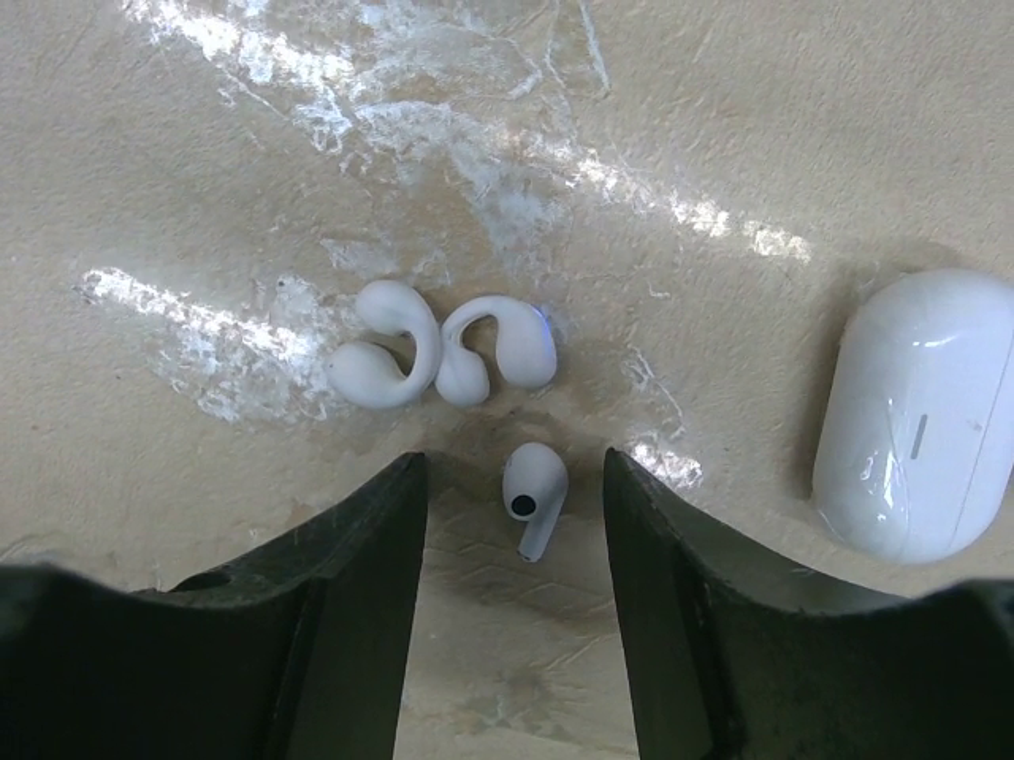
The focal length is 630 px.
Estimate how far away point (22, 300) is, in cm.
13.9
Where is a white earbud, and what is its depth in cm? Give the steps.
Pixel: (533, 474)
Opposite edges: (504, 502), (563, 502)
Span in pixels = 563 - 504 = 59 px
Actual span ≈ 1.4 cm
Distance from the camera = focal length · actual span / span in pixels = 630 · 1.4 / 59 = 14.9 cm
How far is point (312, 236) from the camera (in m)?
0.137
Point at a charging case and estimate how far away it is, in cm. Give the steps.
Pixel: (916, 439)
Opposite edges: (895, 561), (953, 269)
Span in pixels = √((953 - 895)² + (561 - 269)²) = 298 px
Actual span ≈ 6.5 cm
Distance from the camera = focal length · actual span / span in pixels = 630 · 6.5 / 298 = 13.7 cm
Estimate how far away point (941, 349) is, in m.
0.124
